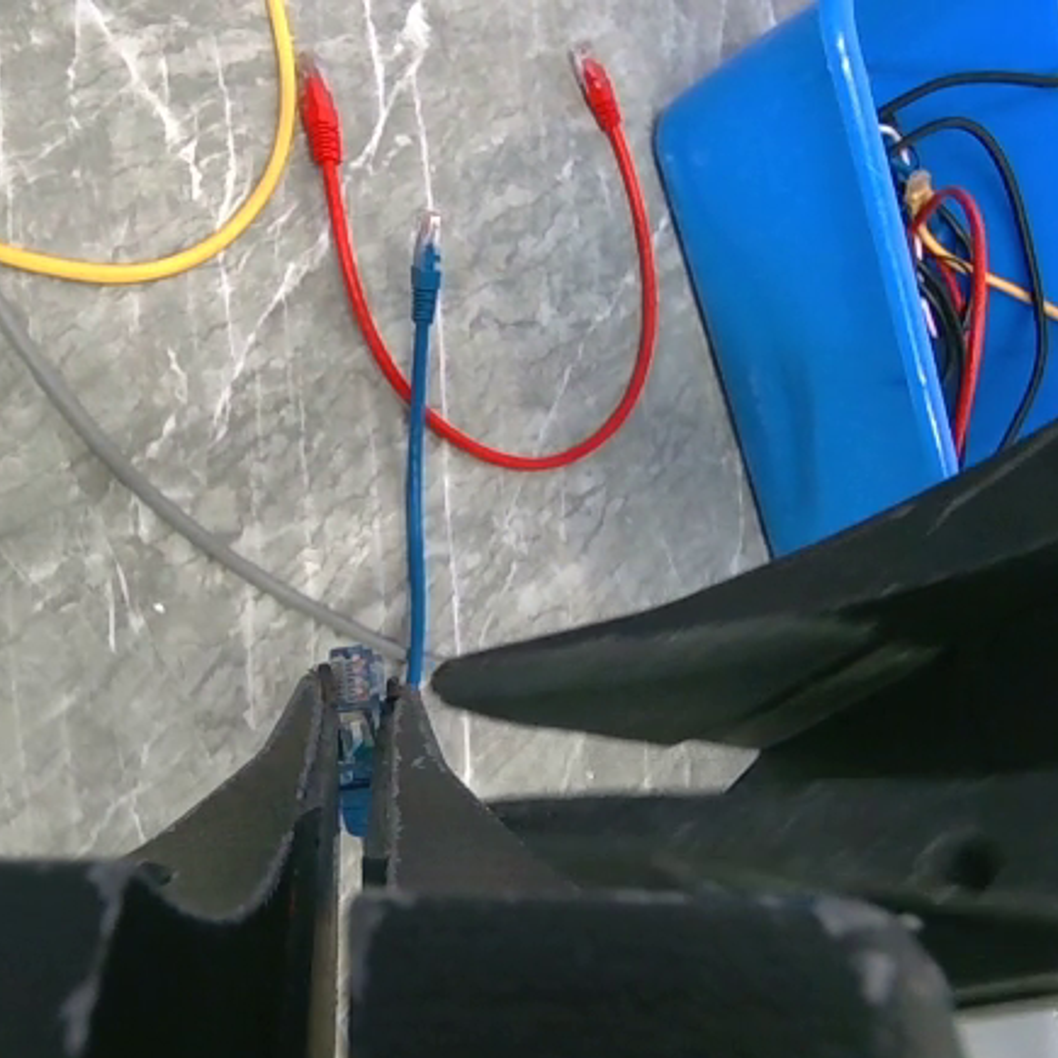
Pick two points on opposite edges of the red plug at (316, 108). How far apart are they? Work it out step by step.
True span ≈ 4.8 cm
Edges: (300, 54), (333, 164)
Apparent span = sqrt((333 - 300)^2 + (164 - 54)^2) = 115 px
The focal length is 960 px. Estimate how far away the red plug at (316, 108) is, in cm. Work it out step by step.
Distance from the camera = focal length * true span / apparent span = 960 * 4.8 / 115 = 40.1 cm
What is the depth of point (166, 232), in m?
0.346
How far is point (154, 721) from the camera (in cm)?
34.1
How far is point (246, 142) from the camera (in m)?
0.366
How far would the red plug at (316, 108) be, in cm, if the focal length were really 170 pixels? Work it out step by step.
Distance from the camera = focal length * true span / apparent span = 170 * 4.8 / 115 = 7.1 cm
